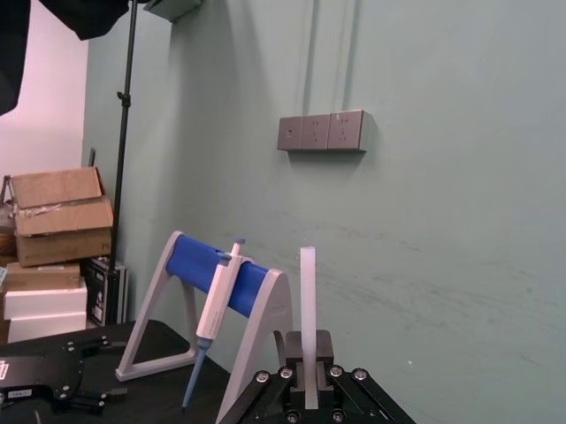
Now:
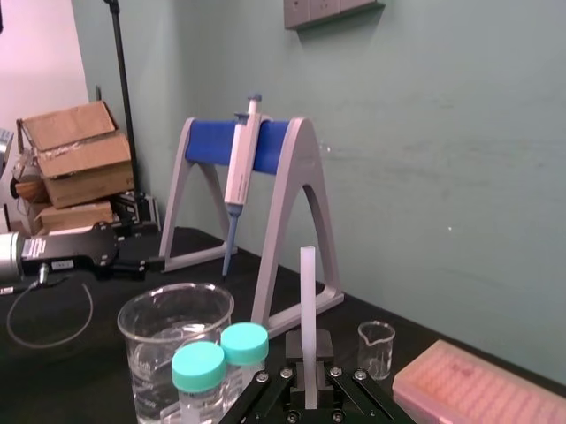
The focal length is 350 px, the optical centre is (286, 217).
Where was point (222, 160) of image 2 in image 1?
[201, 286]
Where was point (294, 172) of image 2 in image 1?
[266, 319]
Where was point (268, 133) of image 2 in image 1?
[246, 275]
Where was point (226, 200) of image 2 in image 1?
[198, 333]
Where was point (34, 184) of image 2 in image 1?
[4, 236]
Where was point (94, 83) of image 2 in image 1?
[90, 145]
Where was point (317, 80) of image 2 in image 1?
[301, 198]
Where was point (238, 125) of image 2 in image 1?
[220, 266]
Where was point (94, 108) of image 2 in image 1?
[85, 173]
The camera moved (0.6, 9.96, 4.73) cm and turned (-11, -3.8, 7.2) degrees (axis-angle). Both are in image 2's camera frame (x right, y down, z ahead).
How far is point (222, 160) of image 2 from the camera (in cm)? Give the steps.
In image 1: (201, 286)
Lens distortion: small
With the camera's turn undone = (201, 286) rotated by (11, 3.8, -7.2) degrees = (232, 226)
Disparity in y = 226 − 160 = 66 px
Pixels from centre = 226 − 217 = 9 px
Depth = (focal length × move down − pixels from centre × move ahead) ÷ disparity = (350 × 9.96 − 9 × 4.73) ÷ 66 = (3486 − 42.57) ÷ 66 = 3443.43 ÷ 66 = 52.2 cm
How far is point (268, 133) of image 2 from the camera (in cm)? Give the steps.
In image 1: (246, 275)
Lens distortion: small
With the camera's turn undone = (246, 275) rotated by (11, 3.8, -7.2) degrees = (273, 210)
Disparity in y = 210 − 133 = 77 px
Pixels from centre = 210 − 217 = -7 px
Depth = (focal length × move down − pixels from centre × move ahead) ÷ disparity = (350 × 9.96 − (-7) × 4.73) ÷ 77 = (3486 − (-33.11)) ÷ 77 = 3519.11 ÷ 77 = 45.7 cm
